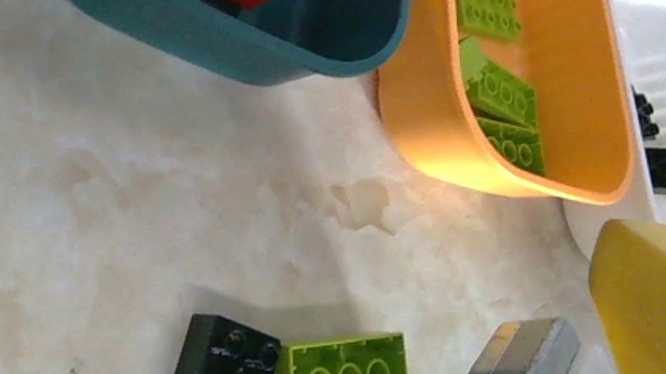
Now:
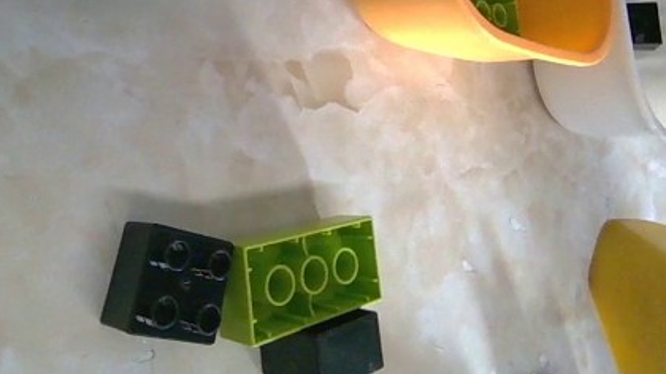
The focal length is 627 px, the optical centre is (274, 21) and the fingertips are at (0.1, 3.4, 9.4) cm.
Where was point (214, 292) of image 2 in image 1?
out of view
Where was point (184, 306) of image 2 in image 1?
out of view
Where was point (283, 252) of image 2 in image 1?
[323, 357]
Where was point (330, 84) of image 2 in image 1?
[369, 209]
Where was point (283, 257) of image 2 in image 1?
[322, 361]
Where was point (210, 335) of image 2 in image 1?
out of view
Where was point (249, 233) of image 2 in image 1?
[295, 336]
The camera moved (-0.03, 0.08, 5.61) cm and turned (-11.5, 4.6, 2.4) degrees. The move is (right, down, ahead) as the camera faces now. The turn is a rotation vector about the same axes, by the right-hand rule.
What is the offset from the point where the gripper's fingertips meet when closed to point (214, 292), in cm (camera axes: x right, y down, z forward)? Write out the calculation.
In image 1: out of view, so can't triangulate
Depth by eye ≈ 19.6 cm
Right of the camera = (x − centre x) × depth / focal length = (214 − 274) × 19.6 / 627 = -1.9 cm
Down from the camera = (y − centre y) × depth / focal length = (292 − 21) × 19.6 / 627 = 8.5 cm
From the fingertips = (right, down, depth) − fingertips = (-1.9, 8.5, 19.6) − (0.1, 3.4, 9.4) = (-2.0, 5.1, 10.2) cm
Is that point where the fingertips would close? no
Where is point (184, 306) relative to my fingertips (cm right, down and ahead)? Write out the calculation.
In image 1: out of view, so can't triangulate
Depth by eye ≈ 18.9 cm
Right of the camera = (x − centre x) × depth / focal length = (184 − 274) × 18.9 / 627 = -2.7 cm
Down from the camera = (y − centre y) × depth / focal length = (306 − 21) × 18.9 / 627 = 8.6 cm
From the fingertips = (right, down, depth) − fingertips = (-2.7, 8.6, 18.9) − (0.1, 3.4, 9.4) = (-2.8, 5.2, 9.5) cm
Is that point where the fingertips would close? no
